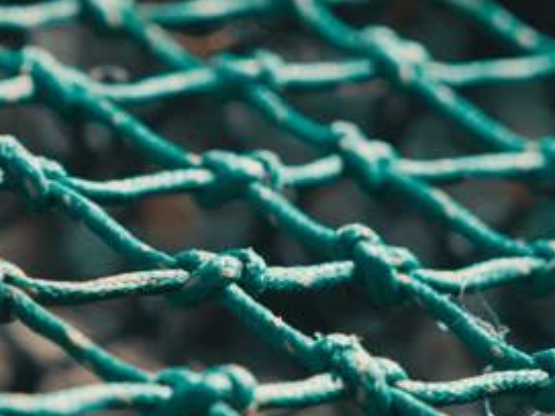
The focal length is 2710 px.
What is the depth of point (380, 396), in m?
0.394
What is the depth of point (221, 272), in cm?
40.5
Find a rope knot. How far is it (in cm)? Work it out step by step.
Pixel: (200, 394)
Edges: (145, 408), (256, 382)
Size in pixels = √((256 − 145)² + (408 − 382)²) = 114 px
Actual size ≈ 1.6 cm
Distance = focal length × actual size ÷ size in pixels = 2710 × 1.6 ÷ 114 = 38.0 cm
